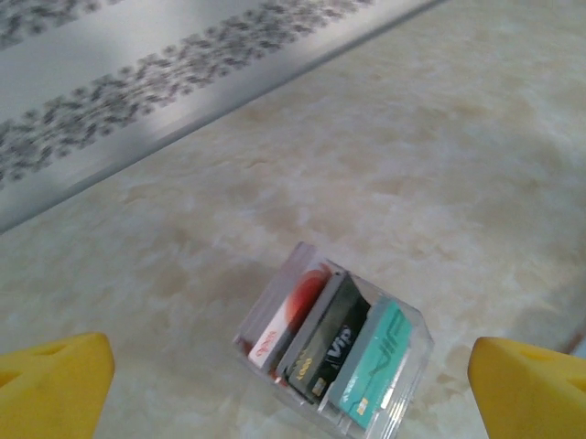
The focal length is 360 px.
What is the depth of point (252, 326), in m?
0.247
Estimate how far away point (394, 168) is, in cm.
41.6
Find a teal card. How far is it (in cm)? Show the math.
Position in the image: (381, 358)
Edges: (352, 417), (404, 315)
Apparent span = √((404 − 352)² + (417 − 315)²) = 114 px
True span ≈ 8.4 cm
Depth = focal length × true span ÷ apparent span = 360 × 8.4 ÷ 114 = 26.5 cm
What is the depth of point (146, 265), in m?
0.386
